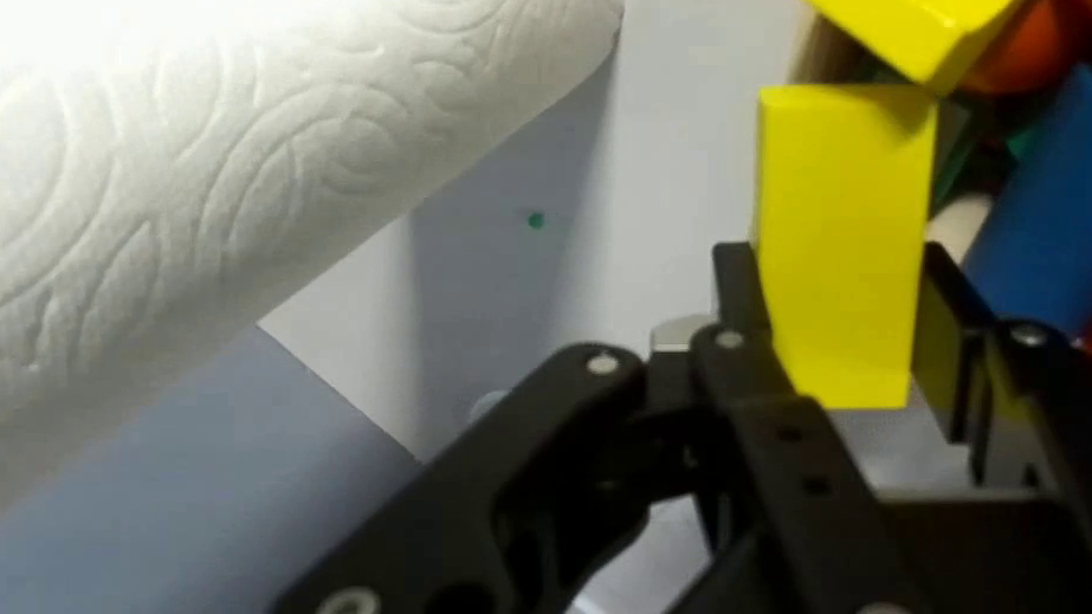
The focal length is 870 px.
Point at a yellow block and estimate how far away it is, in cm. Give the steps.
Position in the image: (841, 236)
Edge pixels: (841, 409), (849, 86)
Size in the image = sqrt((849 - 841)**2 + (409 - 86)**2) = 323 px
True size ~ 6.4 cm
Distance = focal length * true size / size in the image = 870 * 6.4 / 323 = 17.2 cm
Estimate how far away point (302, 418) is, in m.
0.447
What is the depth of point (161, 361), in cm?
14.7
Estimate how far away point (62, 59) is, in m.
0.128
